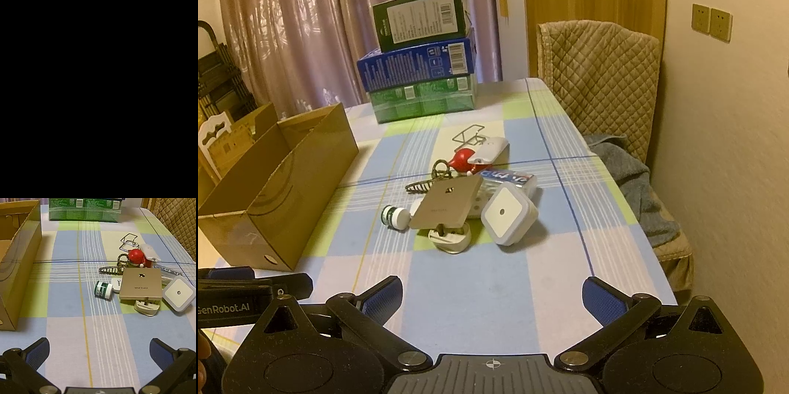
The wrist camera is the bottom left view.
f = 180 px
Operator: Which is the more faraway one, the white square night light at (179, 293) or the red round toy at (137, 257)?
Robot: red round toy
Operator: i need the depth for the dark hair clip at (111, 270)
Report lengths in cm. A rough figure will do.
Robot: 44
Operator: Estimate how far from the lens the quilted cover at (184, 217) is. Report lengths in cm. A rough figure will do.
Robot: 79
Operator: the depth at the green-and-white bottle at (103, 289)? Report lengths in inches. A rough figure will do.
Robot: 14
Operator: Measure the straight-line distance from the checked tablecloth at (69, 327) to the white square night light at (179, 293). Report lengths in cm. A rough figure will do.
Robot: 24
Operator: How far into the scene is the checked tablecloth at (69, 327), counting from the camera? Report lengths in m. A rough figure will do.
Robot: 0.31
